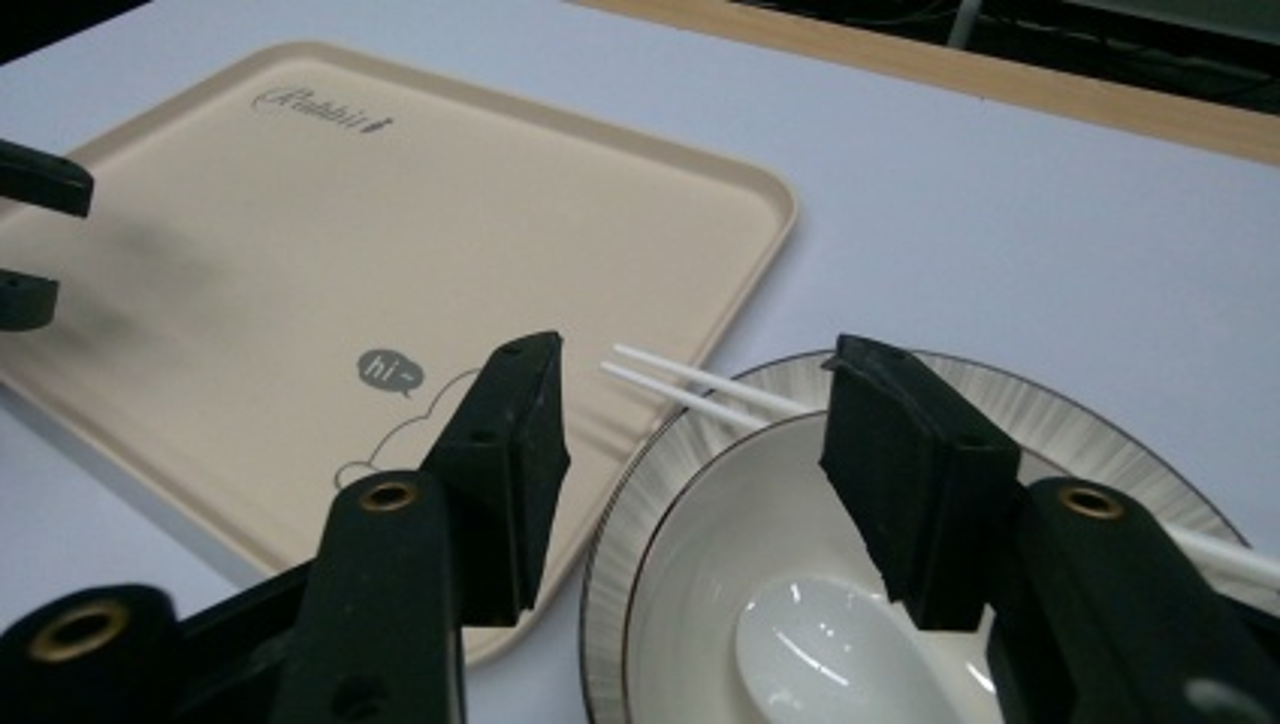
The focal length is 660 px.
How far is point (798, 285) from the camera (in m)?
0.290
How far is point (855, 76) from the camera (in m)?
0.394
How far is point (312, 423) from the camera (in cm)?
25.4
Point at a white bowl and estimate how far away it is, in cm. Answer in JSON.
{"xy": [726, 511], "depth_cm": 16.2}
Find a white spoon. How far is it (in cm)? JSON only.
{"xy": [816, 647], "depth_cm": 18.6}
